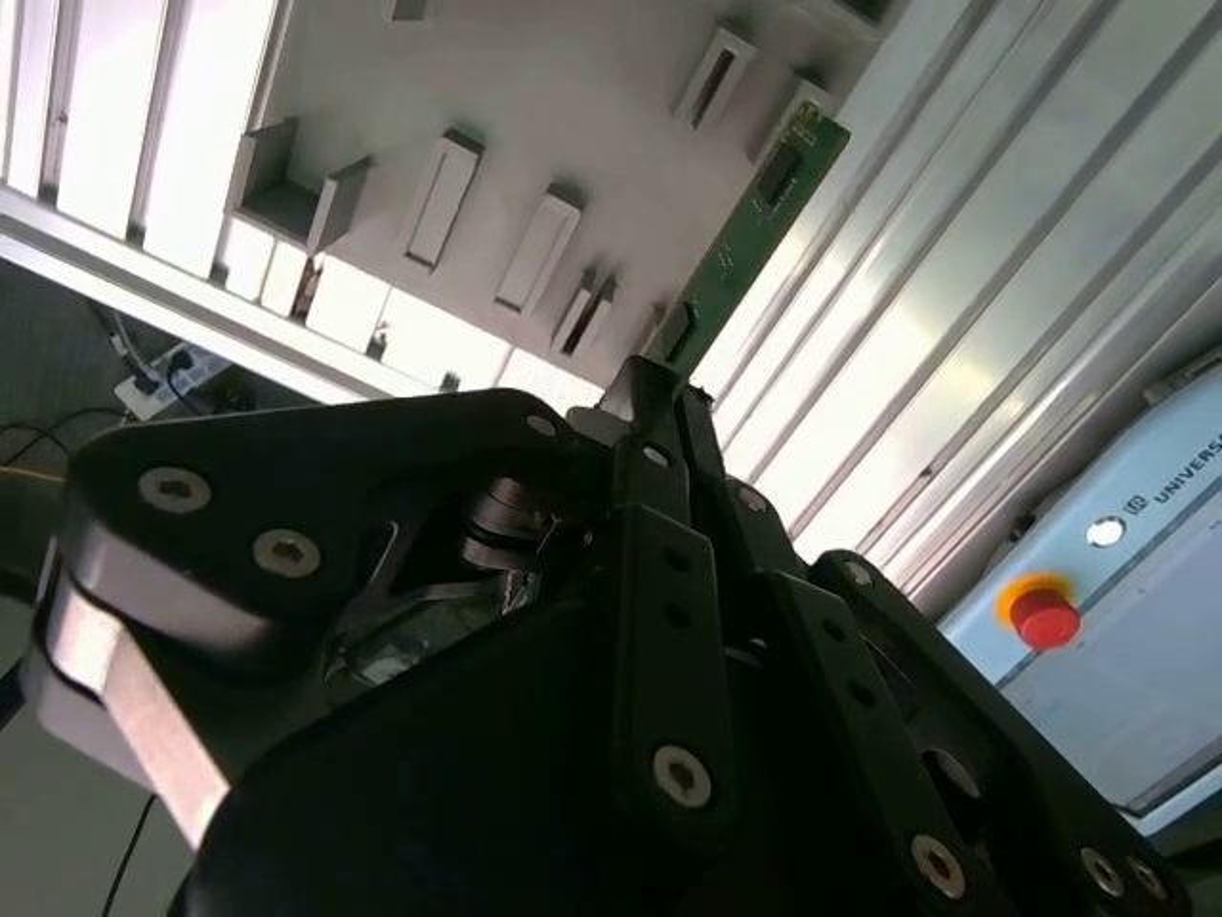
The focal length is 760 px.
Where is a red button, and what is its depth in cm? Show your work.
Location: (1045, 621)
Edges: (1017, 633), (1072, 606)
Apparent size = sqrt((1072 - 1017)**2 + (633 - 606)**2) = 61 px
True size ~ 2.8 cm
Distance = focal length * true size / apparent size = 760 * 2.8 / 61 = 34.9 cm
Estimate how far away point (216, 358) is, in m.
1.28
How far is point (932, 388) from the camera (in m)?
0.37
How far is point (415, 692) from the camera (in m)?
0.07
